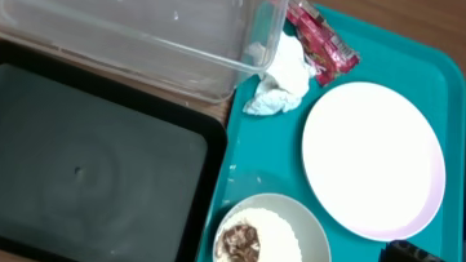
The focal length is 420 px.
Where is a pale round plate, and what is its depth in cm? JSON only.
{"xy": [373, 154], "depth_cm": 50.7}
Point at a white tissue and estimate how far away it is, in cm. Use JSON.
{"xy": [284, 80], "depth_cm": 47.7}
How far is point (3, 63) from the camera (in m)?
0.447
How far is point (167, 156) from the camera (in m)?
0.455
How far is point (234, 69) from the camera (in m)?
0.396
